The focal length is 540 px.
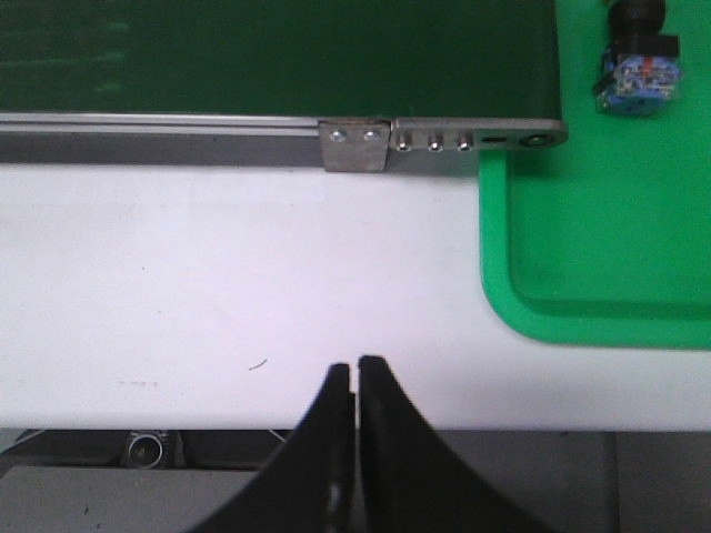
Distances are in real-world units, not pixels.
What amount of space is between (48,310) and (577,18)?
0.34m

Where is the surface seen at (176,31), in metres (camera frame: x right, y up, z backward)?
(-0.083, 0.101, -0.247)

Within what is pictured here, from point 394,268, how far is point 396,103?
3.62 inches

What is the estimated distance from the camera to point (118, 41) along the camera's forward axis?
0.804ft

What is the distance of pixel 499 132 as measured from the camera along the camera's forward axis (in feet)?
0.81

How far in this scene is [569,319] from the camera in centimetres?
27.6

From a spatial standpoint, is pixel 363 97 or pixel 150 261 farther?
pixel 150 261

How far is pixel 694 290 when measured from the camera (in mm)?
299

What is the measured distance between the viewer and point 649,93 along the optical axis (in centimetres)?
29.2

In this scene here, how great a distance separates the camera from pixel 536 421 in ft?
0.92

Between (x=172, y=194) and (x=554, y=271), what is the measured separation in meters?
0.22

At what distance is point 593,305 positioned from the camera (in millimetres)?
295

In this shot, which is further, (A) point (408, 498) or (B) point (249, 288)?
(B) point (249, 288)

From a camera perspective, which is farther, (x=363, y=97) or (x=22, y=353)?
(x=22, y=353)

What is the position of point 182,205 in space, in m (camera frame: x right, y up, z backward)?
(-0.099, 0.027, -0.304)

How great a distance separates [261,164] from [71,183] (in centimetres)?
10.4

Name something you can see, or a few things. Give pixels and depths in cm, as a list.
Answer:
- bright green tray (600, 255): 30.2 cm
- button (634, 69): 29.0 cm

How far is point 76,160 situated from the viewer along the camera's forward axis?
304mm
